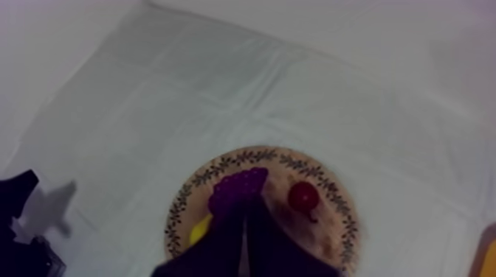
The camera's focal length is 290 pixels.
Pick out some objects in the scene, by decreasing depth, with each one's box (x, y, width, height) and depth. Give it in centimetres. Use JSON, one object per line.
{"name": "yellow object", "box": [189, 214, 24, 32], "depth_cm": 42.6}
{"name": "red toy cherry", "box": [288, 181, 32, 41], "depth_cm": 40.8}
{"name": "round patterned plate", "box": [165, 147, 194, 129], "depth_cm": 40.8}

